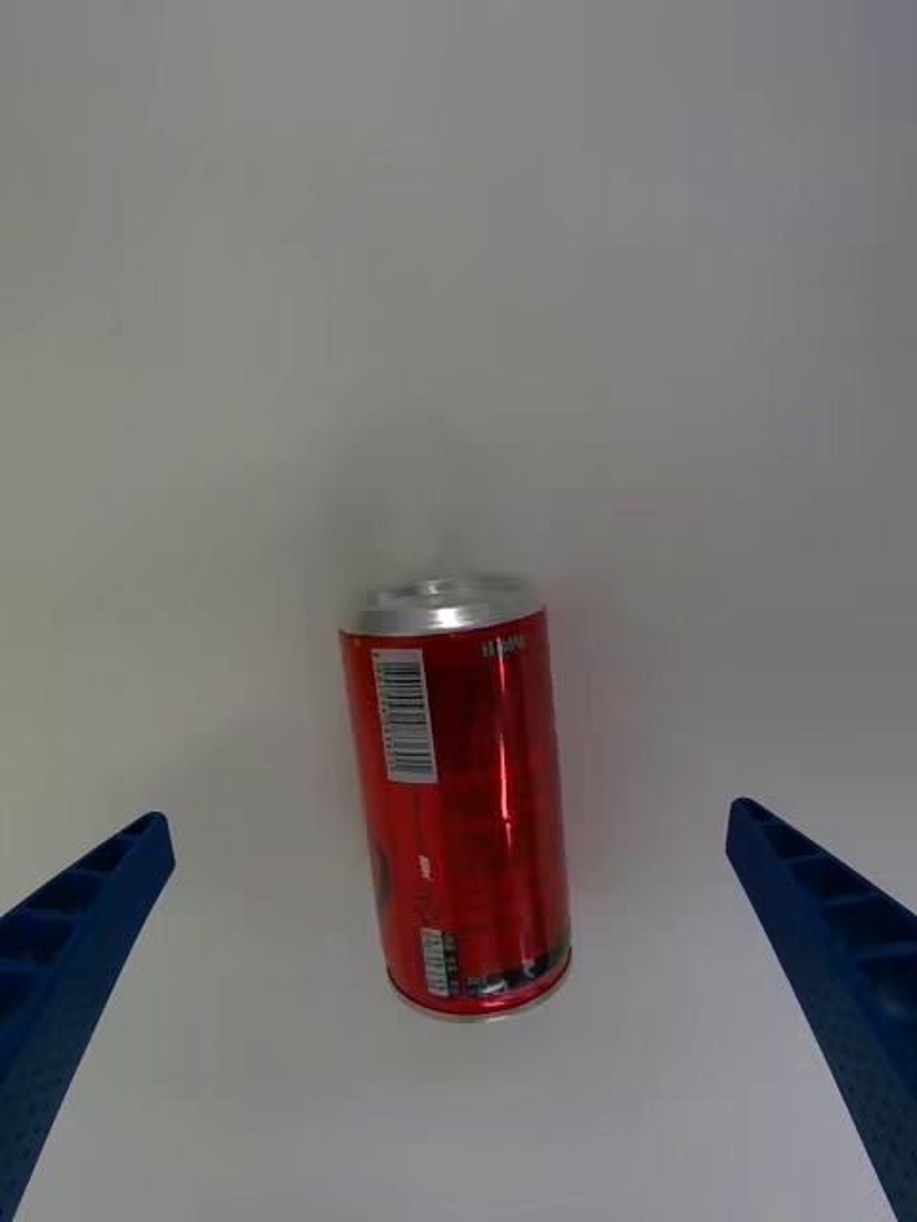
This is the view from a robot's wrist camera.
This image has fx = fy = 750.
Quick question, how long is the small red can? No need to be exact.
11 centimetres.
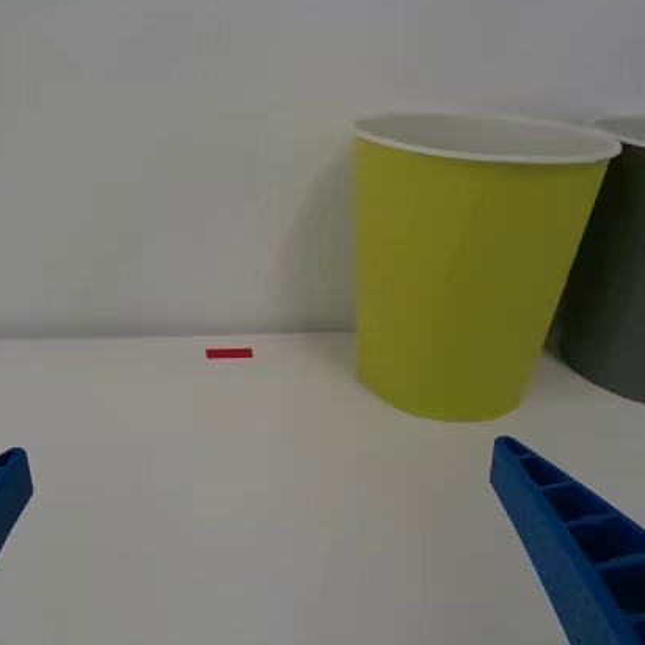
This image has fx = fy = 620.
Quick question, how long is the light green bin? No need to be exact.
28 centimetres.
